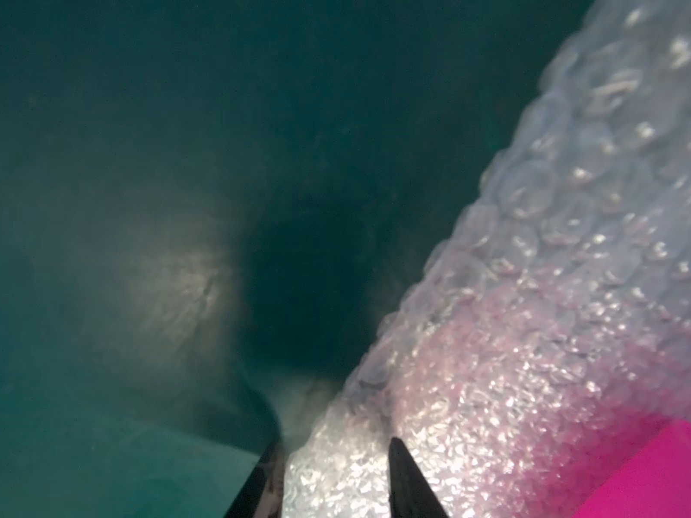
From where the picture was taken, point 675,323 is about 9.2 cm away.
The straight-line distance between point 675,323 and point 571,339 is 3.3 cm.
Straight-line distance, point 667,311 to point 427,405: 7.6 cm.
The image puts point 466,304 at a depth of 8.1 cm.
